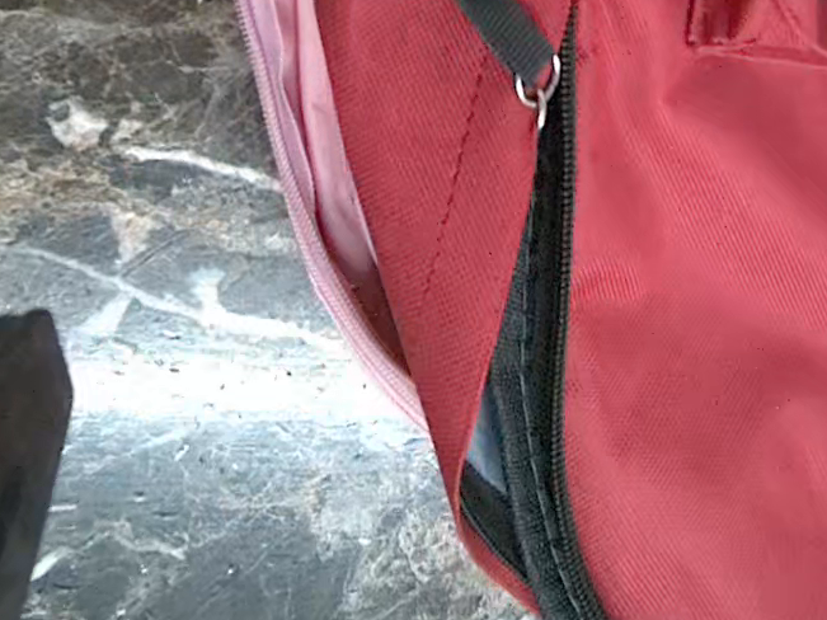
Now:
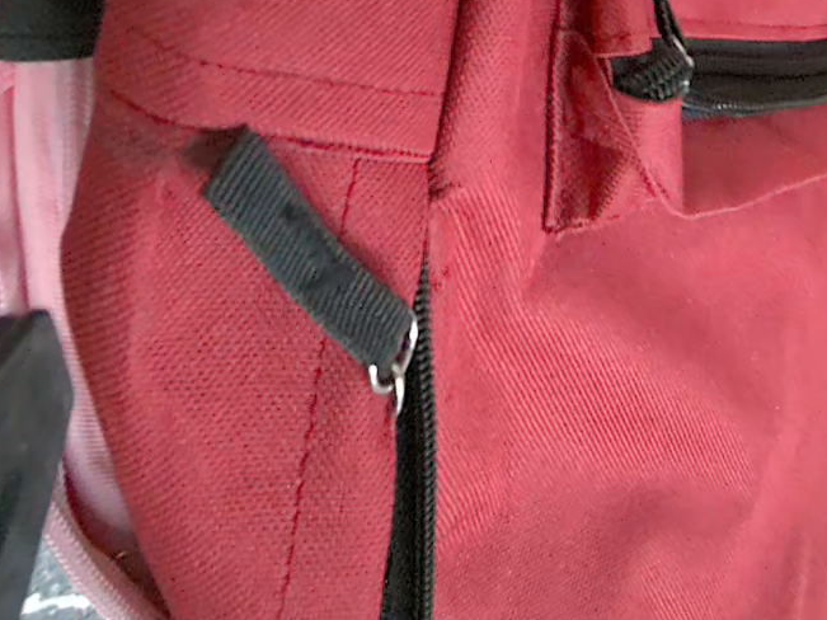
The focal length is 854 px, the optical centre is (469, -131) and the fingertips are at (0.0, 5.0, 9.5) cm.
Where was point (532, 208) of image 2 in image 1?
[675, 21]
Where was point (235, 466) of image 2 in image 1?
[416, 125]
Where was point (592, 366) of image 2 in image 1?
[737, 195]
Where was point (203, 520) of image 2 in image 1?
[392, 155]
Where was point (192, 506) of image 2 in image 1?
[384, 142]
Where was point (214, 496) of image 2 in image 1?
[400, 140]
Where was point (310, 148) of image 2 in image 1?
out of view
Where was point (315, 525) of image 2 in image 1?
[469, 186]
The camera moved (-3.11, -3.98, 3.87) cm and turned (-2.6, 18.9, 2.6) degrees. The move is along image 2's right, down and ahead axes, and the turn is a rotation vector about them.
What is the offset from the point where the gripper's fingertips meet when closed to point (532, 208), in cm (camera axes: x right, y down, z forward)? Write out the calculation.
Match in image 1: (675, 21)
Lens distortion: small
Corrected for the turn = (675, 21) rotated by (2.6, -18.9, -2.6) degrees = (394, -25)
Disparity in y = -25 - 208 = -233 px
Pixels from centre = -25 - (-131) = 106 px
Depth = (focal length · move down - pixels from centre · move ahead) / disparity = (854 · (-3.98) - 106 · 3.87) / (-233) = (-3398.92 - 410.22) / (-233) = -3809.14 / (-233) = 16.3 cm
Right of the camera ≈ 1.2 cm
Down from the camera ≈ 6.1 cm
From the fingertips = (right, down, depth) - fingertips = (1.2, 6.1, 16.3) - (0.0, 5.0, 9.5) = (1.2, 1.1, 6.8) cm
Between the fingers? no
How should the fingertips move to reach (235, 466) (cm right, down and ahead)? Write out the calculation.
Match in image 1: (416, 125)
Lens distortion: small
Corrected for the turn = (416, 125) rotated by (2.6, -18.9, -2.6) degrees = (131, 110)
Disparity in y = 110 - 466 = -356 px
Pixels from centre = 110 - (-131) = 241 px
Depth = (focal length · move down - pixels from centre · move ahead) / disparity = (854 · (-3.98) - 241 · 3.87) / (-356) = (-3398.92 - 932.67) / (-356) = -4331.59 / (-356) = 12.2 cm
Right of the camera ≈ -3.3 cm
Down from the camera ≈ 8.0 cm
From the fingertips = (right, down, depth) - fingertips = (-3.3, 8.0, 12.2) - (0.0, 5.0, 9.5) = (-3.3, 3.0, 2.7) cm
Between the fingers? no
